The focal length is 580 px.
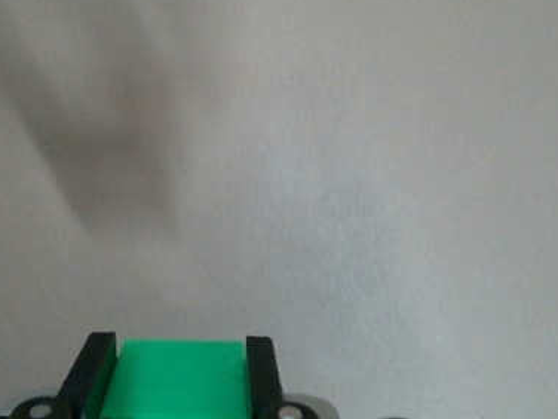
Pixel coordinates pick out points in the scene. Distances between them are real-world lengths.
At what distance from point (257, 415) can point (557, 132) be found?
0.547 ft

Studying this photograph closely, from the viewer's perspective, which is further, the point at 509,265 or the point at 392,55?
the point at 509,265

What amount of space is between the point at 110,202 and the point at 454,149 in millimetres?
133

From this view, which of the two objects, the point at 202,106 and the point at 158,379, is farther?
the point at 202,106

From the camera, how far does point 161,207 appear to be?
8.68 inches

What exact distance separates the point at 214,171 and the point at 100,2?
2.89 inches

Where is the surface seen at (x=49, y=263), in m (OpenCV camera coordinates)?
(-0.092, 0.022, 0.224)

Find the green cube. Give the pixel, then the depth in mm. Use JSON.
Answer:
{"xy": [174, 415], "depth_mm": 129}

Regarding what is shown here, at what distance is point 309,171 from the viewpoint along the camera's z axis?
0.729ft

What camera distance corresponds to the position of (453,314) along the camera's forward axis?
25.8 centimetres

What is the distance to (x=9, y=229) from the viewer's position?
21.6 cm

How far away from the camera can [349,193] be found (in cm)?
22.8

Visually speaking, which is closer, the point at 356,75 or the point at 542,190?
the point at 356,75

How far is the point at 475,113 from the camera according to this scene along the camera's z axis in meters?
0.22

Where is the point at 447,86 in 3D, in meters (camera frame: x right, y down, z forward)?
(0.061, -0.045, 0.215)

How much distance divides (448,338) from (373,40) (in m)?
0.14

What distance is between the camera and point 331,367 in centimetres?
26.2

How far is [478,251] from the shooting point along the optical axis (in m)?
0.25
